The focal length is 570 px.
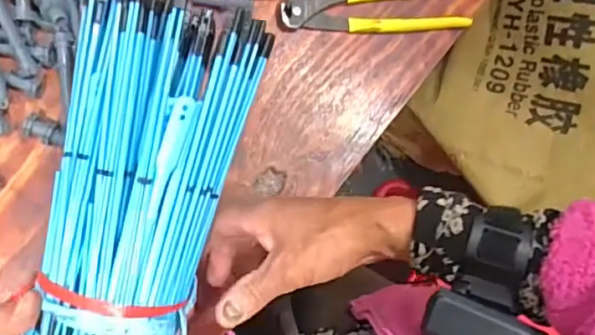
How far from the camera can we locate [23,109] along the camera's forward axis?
0.550 m

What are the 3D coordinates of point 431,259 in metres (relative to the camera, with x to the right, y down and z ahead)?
(0.084, 0.057, 0.355)

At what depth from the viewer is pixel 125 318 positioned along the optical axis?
1.138 feet

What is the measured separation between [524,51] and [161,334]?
1.010 meters

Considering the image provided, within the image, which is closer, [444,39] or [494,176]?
[444,39]

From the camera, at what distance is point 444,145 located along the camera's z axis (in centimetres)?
116.4

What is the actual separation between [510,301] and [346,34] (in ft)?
1.146

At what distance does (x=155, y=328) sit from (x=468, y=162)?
879mm

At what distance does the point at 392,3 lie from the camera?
60.7 cm

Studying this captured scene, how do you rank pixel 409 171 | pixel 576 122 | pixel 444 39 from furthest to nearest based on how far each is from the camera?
pixel 409 171 > pixel 576 122 > pixel 444 39

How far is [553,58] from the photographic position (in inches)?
43.19

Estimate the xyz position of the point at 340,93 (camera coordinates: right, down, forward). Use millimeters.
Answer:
(45, -78, 599)

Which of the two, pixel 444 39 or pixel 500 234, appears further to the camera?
pixel 444 39

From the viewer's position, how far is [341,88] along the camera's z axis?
1.967 feet

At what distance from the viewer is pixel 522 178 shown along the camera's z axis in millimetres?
1106

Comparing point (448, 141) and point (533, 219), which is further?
point (448, 141)

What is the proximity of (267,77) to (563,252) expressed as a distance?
1.159 ft

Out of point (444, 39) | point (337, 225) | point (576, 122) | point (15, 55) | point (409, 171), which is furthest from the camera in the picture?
point (409, 171)

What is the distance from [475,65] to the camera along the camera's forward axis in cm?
117.1

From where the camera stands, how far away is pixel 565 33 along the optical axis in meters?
1.069

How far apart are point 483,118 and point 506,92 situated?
3.29 inches

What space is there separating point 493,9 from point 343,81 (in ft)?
2.403

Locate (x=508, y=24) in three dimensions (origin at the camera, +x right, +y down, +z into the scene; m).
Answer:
(0.440, -0.298, 1.166)
